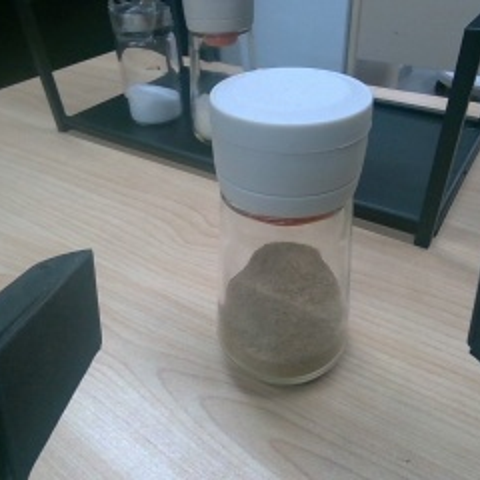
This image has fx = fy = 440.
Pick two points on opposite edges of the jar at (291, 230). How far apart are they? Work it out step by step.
True span ≈ 15.7 cm
Opposite edges: (291, 69), (291, 383)
Span in the image = 383 - 69 = 314 px
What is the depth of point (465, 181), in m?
0.426
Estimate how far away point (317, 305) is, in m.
0.211
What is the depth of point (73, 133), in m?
0.519
